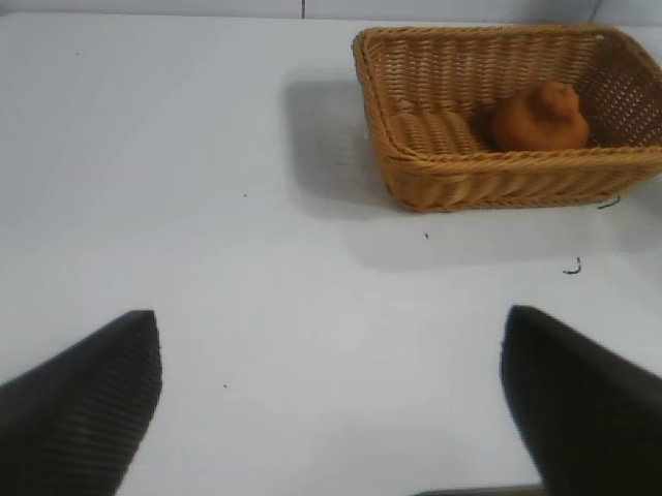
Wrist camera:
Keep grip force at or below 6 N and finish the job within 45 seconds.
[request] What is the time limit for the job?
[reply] 45 seconds
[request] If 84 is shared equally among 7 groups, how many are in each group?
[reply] Each group gets 12.
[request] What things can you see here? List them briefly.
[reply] wicker basket, rounded orange-brown object, white surface, dark gripper fingers
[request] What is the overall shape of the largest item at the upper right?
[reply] roughly rectangular
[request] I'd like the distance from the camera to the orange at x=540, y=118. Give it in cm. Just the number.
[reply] 47.5
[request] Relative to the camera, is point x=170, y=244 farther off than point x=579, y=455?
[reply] yes
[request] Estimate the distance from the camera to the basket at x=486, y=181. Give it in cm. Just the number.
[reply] 42.5
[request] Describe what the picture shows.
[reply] A woven basket with a rounded orange-brown object inside sits at the upper right of a white surface with a few small dark marks, and two dark, blurry gripper fingers show at the lower corners.
